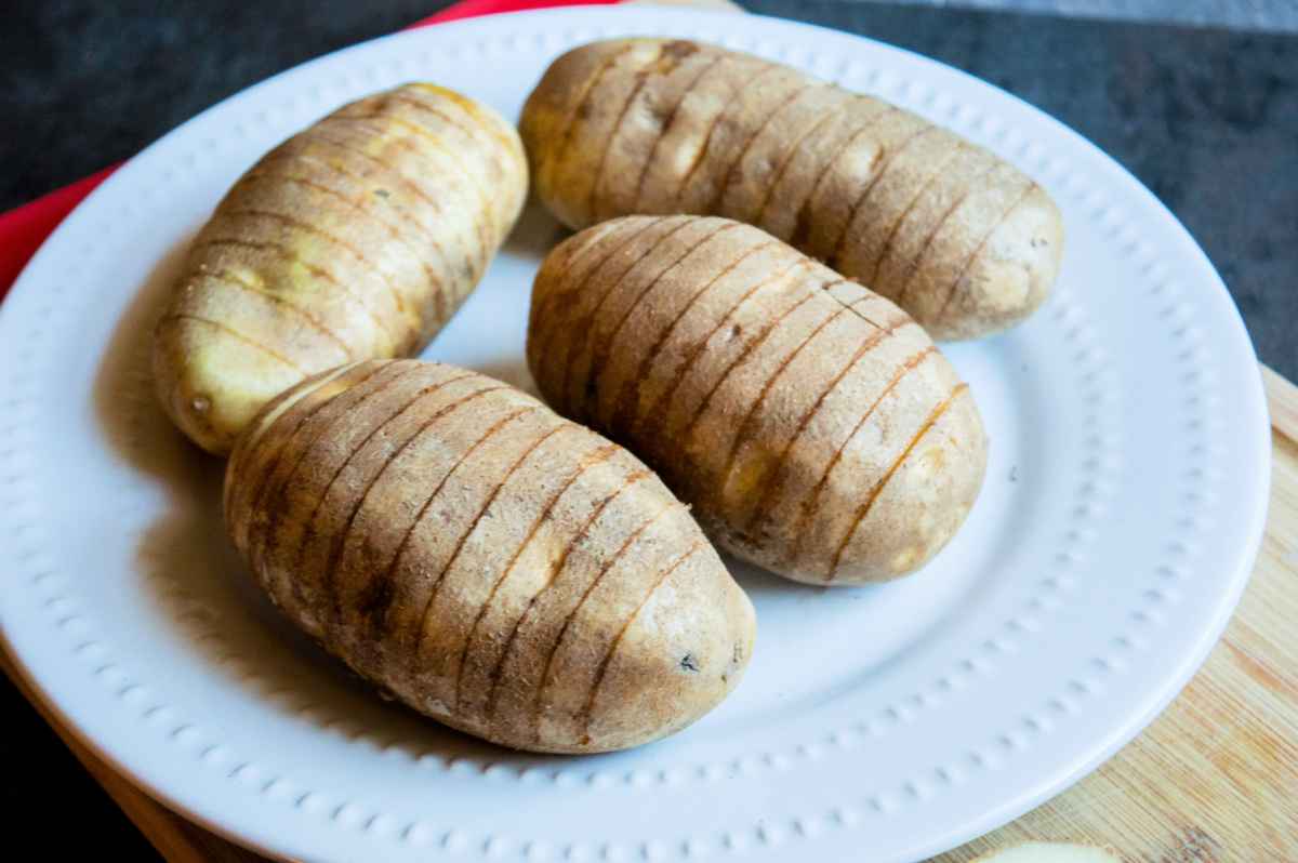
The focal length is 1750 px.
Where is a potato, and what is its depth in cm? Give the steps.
Location: (796, 174)
Edge pixels: (534, 92), (1057, 260)
Size in the image = √((1057 - 534)² + (260 - 92)²) = 549 px
True size ≈ 12.0 cm
Distance = focal length · true size / size in the image = 1750 · 12.0 / 549 = 38.3 cm
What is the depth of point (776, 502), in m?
0.33
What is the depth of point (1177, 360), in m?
0.38
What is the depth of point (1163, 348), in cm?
37.9
